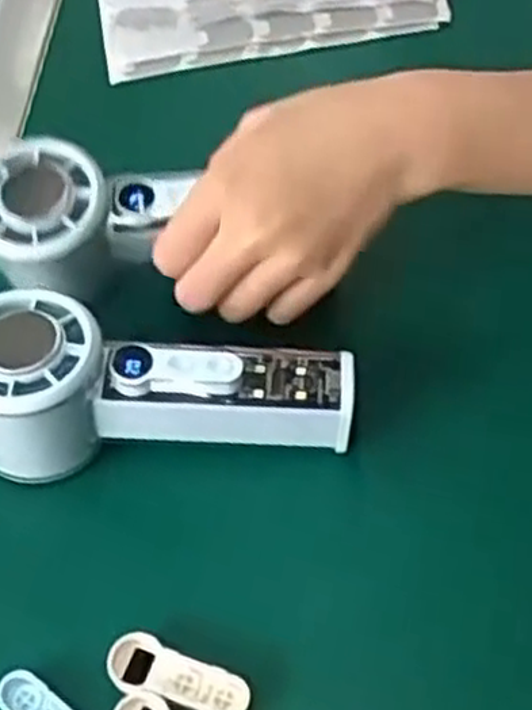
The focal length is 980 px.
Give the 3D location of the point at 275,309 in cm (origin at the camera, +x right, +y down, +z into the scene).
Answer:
(0.4, -2.0, 41.3)

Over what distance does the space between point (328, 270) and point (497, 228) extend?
4.21 inches

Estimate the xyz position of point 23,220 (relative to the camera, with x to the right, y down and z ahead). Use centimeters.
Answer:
(-9.9, -5.6, 39.9)

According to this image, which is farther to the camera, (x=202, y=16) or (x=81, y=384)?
(x=202, y=16)

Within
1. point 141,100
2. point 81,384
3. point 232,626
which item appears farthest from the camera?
point 141,100

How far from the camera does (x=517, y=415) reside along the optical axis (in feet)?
1.523

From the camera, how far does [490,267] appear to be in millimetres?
465

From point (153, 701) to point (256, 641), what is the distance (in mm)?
79

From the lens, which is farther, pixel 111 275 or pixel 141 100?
pixel 141 100

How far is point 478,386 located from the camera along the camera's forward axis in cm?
47.0

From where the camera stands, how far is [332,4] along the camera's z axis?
1.862 feet

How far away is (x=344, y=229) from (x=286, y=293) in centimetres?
3.7

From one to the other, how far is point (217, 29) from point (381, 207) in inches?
9.24

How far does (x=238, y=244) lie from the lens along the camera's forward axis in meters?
0.390

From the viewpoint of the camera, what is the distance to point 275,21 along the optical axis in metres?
0.566

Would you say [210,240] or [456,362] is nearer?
[210,240]

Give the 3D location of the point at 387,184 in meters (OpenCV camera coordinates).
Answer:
(0.048, -0.068, 0.384)

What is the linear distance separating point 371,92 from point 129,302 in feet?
0.549

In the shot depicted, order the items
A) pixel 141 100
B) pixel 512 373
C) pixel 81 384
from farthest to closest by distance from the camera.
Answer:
pixel 141 100 → pixel 512 373 → pixel 81 384

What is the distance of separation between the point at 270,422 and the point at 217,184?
9.4 cm

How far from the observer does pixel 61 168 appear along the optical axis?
409mm

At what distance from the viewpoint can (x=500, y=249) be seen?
0.462 meters

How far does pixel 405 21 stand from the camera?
0.567 metres
